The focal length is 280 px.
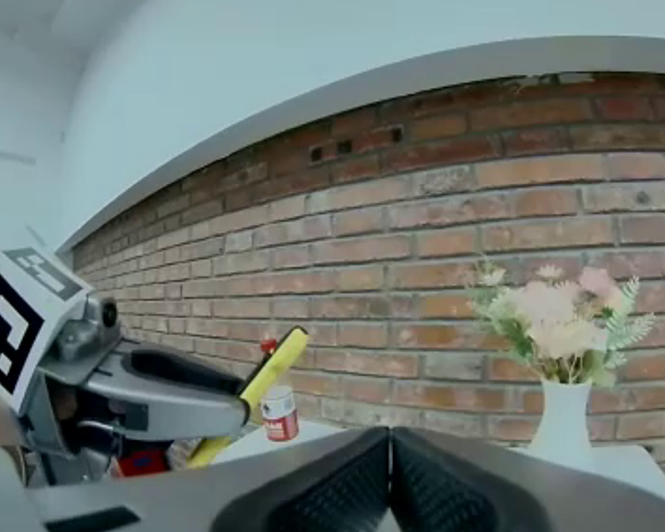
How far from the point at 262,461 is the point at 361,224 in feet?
1.691

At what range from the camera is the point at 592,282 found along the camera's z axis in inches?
8.92

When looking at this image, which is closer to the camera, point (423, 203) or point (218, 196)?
point (423, 203)

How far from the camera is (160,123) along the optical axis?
77.6 centimetres

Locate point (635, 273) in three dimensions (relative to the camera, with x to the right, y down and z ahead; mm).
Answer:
(476, 4, 295)

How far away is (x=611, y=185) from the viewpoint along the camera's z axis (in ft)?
1.049

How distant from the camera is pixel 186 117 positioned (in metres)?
0.694

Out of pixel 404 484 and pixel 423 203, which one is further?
pixel 423 203

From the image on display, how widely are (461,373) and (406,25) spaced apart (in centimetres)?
61.0

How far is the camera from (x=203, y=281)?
0.847 m

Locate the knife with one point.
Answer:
(250, 382)

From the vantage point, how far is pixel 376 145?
556 millimetres

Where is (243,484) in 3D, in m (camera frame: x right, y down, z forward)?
(-0.026, 0.057, 0.065)

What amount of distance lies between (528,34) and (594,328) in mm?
412

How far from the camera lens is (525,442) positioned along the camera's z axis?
377 mm

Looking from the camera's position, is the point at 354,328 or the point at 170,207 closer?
the point at 354,328

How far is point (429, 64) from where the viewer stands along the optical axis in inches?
15.46

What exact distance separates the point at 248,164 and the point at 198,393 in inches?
27.29
